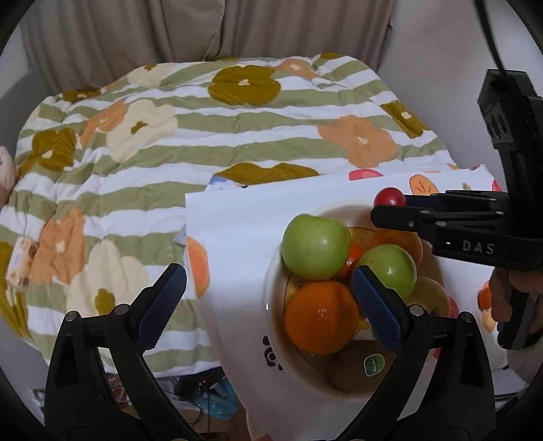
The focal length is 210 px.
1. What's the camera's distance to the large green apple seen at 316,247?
13.5 centimetres
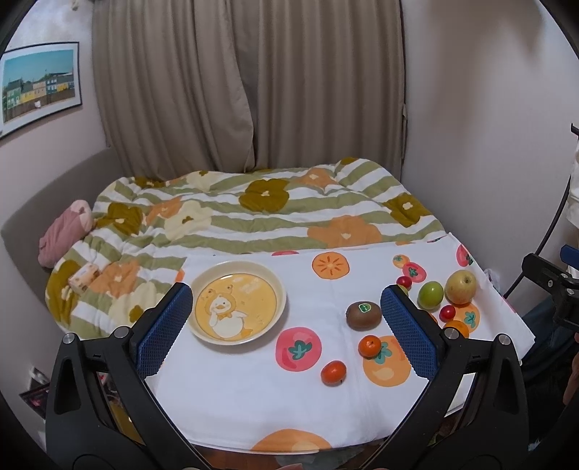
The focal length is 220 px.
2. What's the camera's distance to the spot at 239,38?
99.4 centimetres
